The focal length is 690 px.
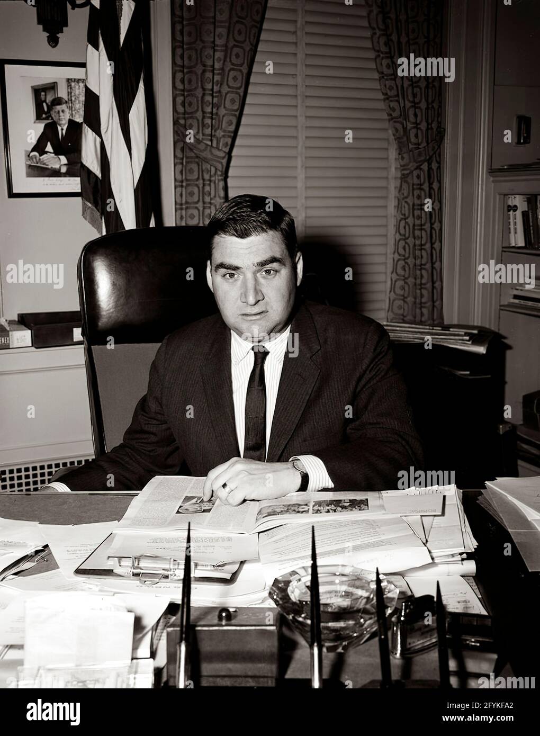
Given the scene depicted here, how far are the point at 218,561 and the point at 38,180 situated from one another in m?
2.45

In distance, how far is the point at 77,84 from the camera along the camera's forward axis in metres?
2.97

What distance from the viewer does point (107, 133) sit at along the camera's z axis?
9.35 ft

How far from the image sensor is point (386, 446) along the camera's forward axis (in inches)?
59.0

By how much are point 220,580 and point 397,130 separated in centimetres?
303

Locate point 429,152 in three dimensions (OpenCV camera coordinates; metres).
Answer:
(0.82, -1.10, 3.54)

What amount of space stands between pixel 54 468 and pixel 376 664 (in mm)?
2459

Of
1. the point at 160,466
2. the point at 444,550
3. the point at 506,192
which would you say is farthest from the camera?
the point at 506,192

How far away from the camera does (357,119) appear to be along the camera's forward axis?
11.5 feet

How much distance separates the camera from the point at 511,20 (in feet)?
11.2

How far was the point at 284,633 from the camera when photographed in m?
0.85

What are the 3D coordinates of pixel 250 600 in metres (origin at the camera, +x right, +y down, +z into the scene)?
(-0.03, 0.31, 0.93)

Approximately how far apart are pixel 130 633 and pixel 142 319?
3.93 feet

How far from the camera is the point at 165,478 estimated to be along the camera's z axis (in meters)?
1.37

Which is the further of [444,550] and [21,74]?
[21,74]

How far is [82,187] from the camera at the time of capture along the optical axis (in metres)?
2.96

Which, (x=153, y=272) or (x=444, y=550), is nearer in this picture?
(x=444, y=550)

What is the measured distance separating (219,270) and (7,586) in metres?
0.88

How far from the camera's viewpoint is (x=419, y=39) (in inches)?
135

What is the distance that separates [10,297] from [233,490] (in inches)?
86.7

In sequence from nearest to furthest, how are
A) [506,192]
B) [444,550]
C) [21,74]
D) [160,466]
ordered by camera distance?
[444,550]
[160,466]
[21,74]
[506,192]

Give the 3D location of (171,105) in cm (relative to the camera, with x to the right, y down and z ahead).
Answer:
(-44, -119, 312)

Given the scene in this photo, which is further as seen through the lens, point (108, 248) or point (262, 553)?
point (108, 248)
